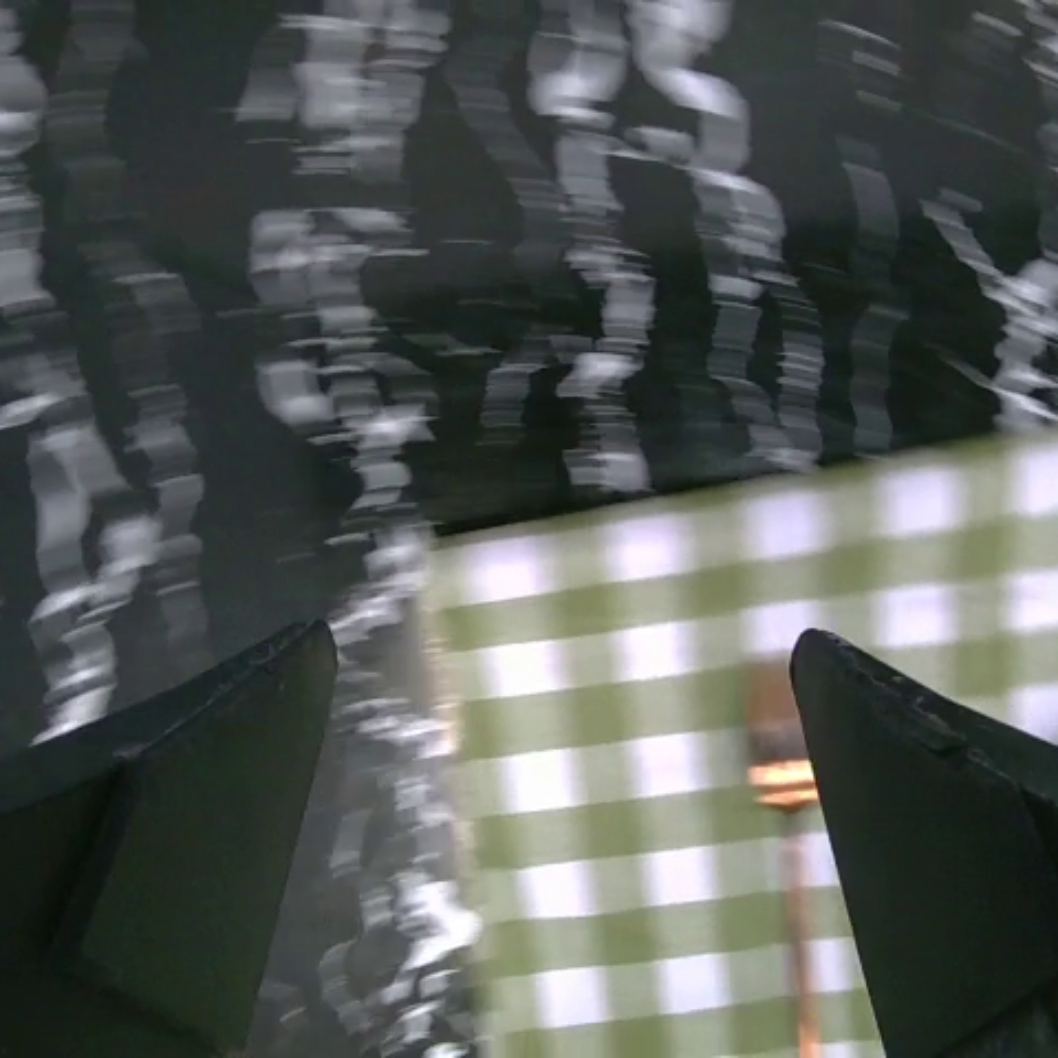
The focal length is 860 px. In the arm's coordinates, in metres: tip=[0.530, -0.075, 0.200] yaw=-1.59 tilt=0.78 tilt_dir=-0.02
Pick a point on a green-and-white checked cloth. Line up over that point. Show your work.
Green-and-white checked cloth: at (602, 629)
Where the gripper would land: (566, 551)
Gap right in the picture ≈ 0.015 m
Gap up in the picture ≈ -0.031 m
Picture right, in the arm's axes = (cos(yaw), sin(yaw)) = (cos(-1.59), sin(-1.59)) = (-0.019, -1.000)
Picture up, in the arm's axes = (-sin(yaw), cos(yaw)) = (1.000, -0.019)
Move = gap right · picture right + gap up · picture up = 0.015 · (-0.019, -1.000) + (-0.031) · (1.000, -0.019) = (-0.031, -0.014) m
Target = tip + move = (0.530, -0.075) + (-0.031, -0.014) = (0.499, -0.089) m
Distance to move = √((-0.031)² + (-0.014)²) = 0.034 m
Lined up before the move (within 0.02 m)? 0.034 ≥ 0.02, so no
